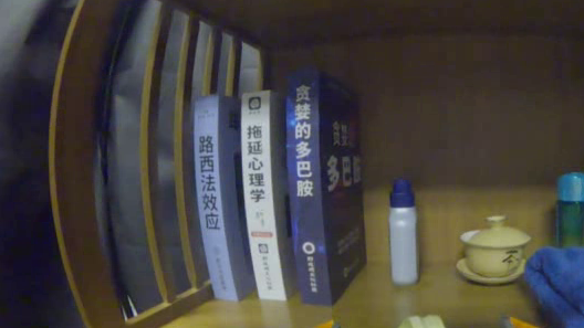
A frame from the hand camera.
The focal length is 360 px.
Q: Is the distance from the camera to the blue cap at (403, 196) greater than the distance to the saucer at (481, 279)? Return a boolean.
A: true
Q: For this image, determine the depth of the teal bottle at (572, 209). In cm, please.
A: about 30.8 centimetres
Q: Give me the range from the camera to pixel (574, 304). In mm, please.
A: about 170 millimetres
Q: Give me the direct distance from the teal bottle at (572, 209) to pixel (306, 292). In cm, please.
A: about 31.0 centimetres
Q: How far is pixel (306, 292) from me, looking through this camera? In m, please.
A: about 0.341 metres
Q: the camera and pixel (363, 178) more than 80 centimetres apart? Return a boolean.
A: false
